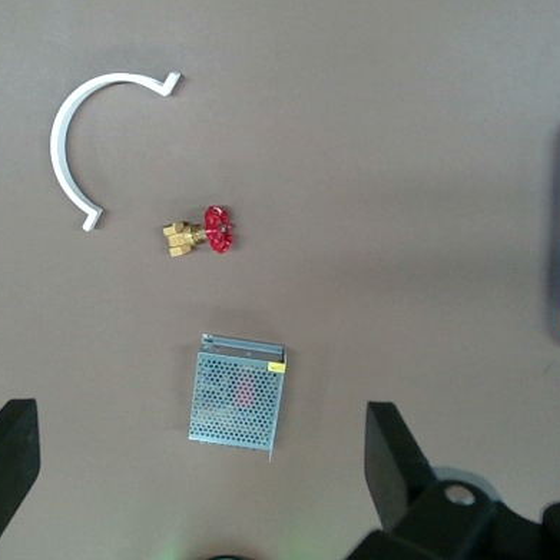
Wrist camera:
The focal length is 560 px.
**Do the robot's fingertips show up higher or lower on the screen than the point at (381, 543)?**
higher

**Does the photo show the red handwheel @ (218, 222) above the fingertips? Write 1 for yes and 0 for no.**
1

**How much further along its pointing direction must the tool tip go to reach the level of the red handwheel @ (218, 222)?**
~17.0 in

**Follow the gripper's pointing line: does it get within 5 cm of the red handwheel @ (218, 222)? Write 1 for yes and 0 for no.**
1

